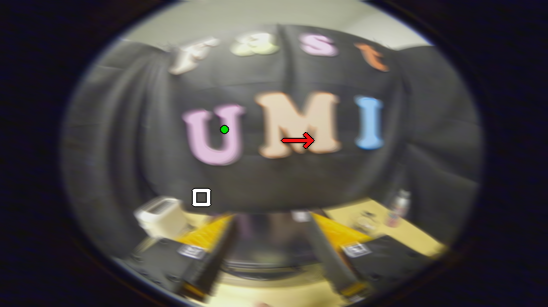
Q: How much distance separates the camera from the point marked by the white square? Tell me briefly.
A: About 637 mm from the camera.
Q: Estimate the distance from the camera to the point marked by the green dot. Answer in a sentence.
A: I'd estimate 592 mm.
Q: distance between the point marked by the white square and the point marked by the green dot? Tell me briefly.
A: Roughly 407 mm in a straight line.
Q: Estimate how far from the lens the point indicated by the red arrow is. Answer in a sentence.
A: Its depth is about 617 mm.
